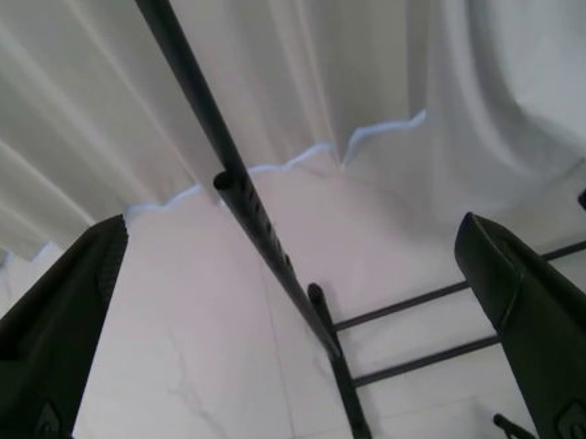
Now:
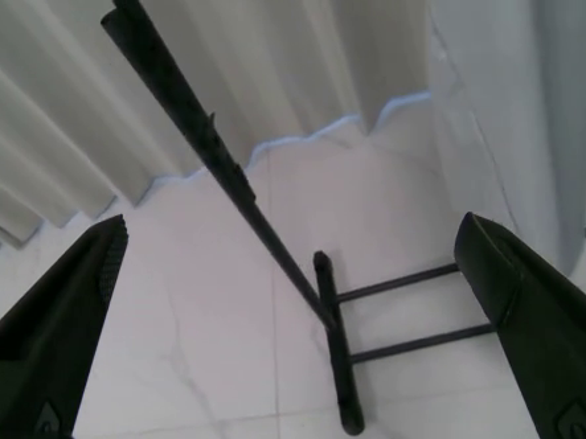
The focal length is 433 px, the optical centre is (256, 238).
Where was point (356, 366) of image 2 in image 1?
[359, 389]
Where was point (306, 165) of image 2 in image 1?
[285, 194]
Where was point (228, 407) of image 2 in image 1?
[246, 436]
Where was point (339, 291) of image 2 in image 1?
[334, 321]
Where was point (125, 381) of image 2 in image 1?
[136, 419]
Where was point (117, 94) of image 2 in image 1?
[97, 132]
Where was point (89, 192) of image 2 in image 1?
[61, 223]
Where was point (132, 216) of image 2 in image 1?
hidden
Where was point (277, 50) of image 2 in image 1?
[259, 91]
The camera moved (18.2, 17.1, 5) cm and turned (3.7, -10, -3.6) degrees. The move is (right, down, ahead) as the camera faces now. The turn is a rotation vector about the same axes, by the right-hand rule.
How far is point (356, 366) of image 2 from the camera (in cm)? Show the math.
Same point in image 1: (359, 389)
Lens distortion: small
Without the rotation = (359, 389) rotated by (-3.7, 10, 3.6) degrees = (435, 440)
Disparity in x = 435 - 356 = 79 px
Pixels from centre = 435 - 256 = 179 px
Depth = (focal length · move right - pixels from centre · move ahead) / disparity = (433 · 18.2 - 179 · 5) / 79 = (7880.6 - 895) / 79 = 6985.6 / 79 = 88.4 cm
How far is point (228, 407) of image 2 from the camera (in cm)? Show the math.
Same point in image 1: (246, 436)
Lens distortion: small
Without the rotation = (246, 436) rotated by (-3.7, 10, 3.6) degrees = (309, 474)
Disparity in x = 309 - 228 = 81 px
Pixels from centre = 309 - 256 = 53 px
Depth = (focal length · move right - pixels from centre · move ahead) / disparity = (433 · 18.2 - 53 · 5) / 81 = (7880.6 - 265) / 81 = 7615.6 / 81 = 94.0 cm
